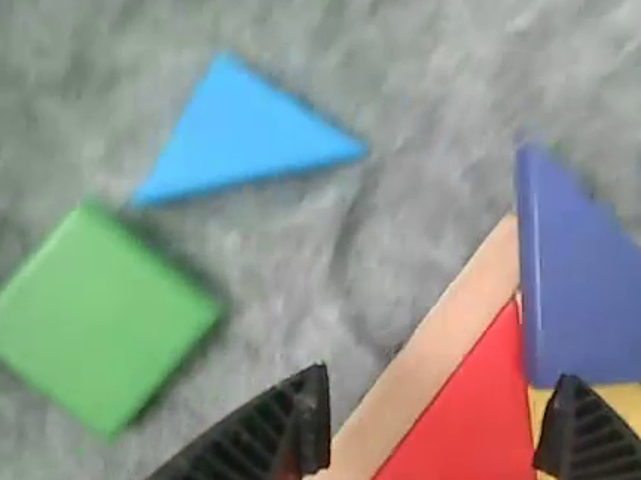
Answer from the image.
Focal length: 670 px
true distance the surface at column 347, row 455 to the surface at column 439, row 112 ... 7.6 centimetres.
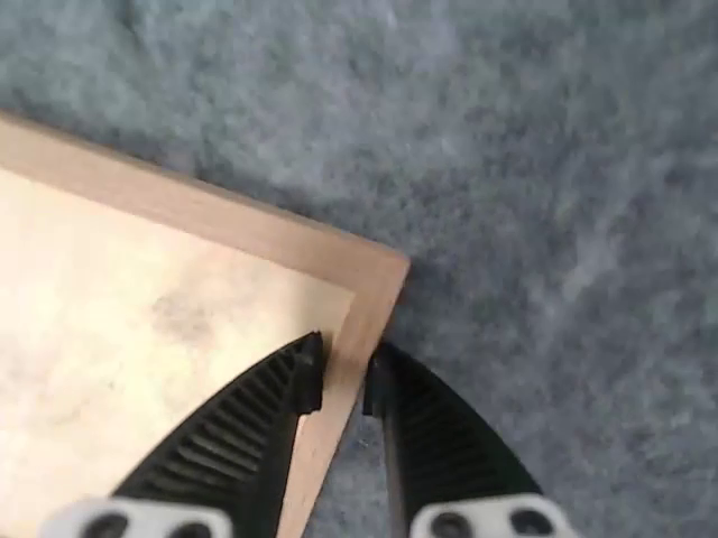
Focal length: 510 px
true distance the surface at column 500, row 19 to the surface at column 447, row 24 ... 1.1 centimetres.
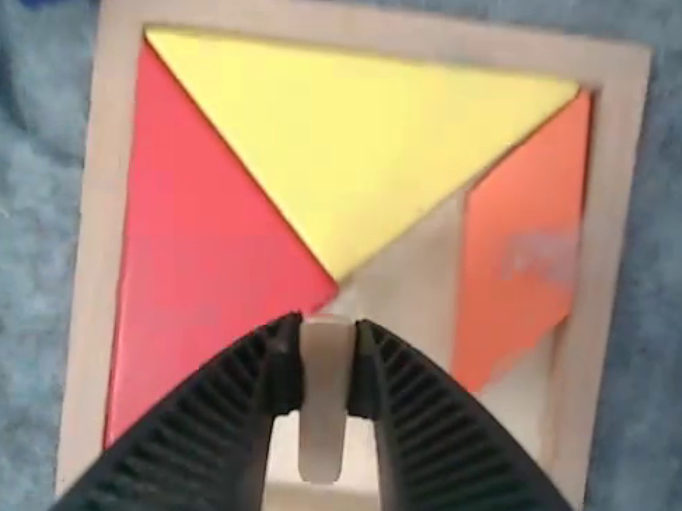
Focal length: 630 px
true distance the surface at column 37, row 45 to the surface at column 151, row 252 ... 5.6 centimetres.
